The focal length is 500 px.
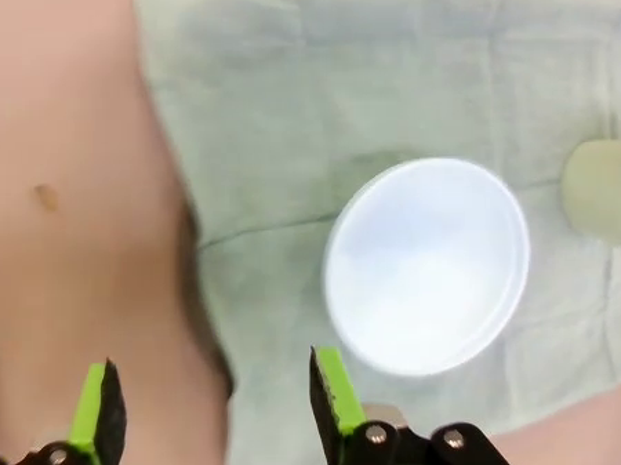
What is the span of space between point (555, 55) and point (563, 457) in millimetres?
347

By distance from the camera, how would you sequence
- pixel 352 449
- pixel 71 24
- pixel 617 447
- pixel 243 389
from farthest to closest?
pixel 617 447, pixel 243 389, pixel 71 24, pixel 352 449

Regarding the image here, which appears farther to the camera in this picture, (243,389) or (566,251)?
(566,251)

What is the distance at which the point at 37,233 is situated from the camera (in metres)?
0.249

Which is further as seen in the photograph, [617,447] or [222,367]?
[617,447]

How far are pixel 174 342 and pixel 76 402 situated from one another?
0.077 meters

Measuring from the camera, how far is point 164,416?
11.49 inches

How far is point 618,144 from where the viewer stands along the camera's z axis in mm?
270

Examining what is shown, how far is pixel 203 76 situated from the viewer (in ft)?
0.751

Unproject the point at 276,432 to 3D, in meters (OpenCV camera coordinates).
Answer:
(-0.018, 0.120, 0.283)

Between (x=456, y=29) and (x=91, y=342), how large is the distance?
11.02 inches

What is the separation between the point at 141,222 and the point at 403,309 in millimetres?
147

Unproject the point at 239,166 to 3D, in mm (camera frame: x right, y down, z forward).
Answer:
(-35, -33, 247)

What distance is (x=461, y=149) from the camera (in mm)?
286

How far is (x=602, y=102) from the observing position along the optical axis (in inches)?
12.14

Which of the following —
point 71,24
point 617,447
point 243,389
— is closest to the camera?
point 71,24

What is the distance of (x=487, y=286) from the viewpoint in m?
0.256

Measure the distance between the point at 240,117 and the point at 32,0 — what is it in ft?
0.441

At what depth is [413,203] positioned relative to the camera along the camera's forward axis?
0.771ft

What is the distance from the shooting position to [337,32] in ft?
0.813

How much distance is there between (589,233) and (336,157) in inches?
7.34

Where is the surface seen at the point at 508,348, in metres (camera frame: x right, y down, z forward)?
(0.139, 0.080, 0.326)
